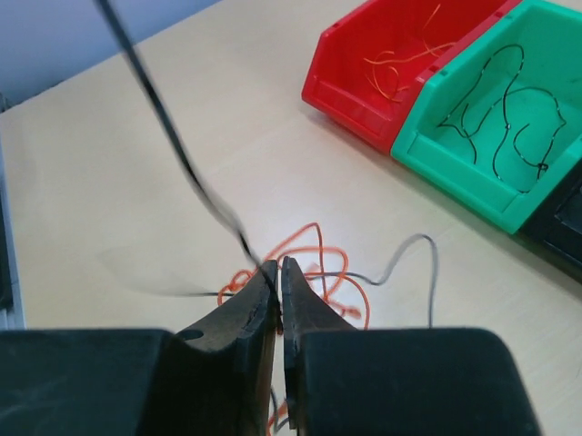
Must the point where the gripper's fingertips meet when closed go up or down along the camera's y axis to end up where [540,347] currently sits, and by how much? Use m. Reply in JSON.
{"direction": "down", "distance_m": 0.070}

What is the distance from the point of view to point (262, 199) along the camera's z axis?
35.5 cm

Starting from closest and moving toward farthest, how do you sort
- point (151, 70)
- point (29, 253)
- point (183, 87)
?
1. point (29, 253)
2. point (183, 87)
3. point (151, 70)

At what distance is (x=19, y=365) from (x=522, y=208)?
295 mm

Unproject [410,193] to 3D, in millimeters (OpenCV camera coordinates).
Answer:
(108, -25, 329)

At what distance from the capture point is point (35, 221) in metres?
0.398

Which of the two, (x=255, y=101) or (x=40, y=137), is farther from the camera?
(x=40, y=137)

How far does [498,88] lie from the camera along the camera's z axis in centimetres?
36.2

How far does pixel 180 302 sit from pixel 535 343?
27.8 cm

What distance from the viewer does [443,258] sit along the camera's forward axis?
292 millimetres

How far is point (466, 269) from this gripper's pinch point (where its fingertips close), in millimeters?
198

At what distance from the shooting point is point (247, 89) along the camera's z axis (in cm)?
44.3

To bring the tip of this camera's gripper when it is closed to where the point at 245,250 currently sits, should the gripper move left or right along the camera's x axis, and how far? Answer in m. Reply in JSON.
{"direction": "left", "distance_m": 0.038}

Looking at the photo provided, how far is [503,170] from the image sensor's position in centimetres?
31.8

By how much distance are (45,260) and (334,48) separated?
14.36 inches

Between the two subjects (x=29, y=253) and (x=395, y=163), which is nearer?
(x=395, y=163)

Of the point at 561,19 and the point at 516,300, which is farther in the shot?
the point at 561,19

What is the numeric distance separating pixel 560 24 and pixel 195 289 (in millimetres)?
387

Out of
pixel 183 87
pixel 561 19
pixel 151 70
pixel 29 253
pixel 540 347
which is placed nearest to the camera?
pixel 540 347

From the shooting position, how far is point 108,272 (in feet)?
1.134

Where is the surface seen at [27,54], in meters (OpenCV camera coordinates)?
(-0.402, -0.251, 0.538)

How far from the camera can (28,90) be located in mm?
571

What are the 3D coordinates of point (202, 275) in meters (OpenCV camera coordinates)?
(-0.082, 0.050, 0.325)

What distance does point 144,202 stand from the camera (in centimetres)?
38.3

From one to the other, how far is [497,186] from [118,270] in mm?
339

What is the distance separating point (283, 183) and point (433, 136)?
150mm

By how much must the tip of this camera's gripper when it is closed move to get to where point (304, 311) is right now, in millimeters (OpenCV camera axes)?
(8, 3, -60)
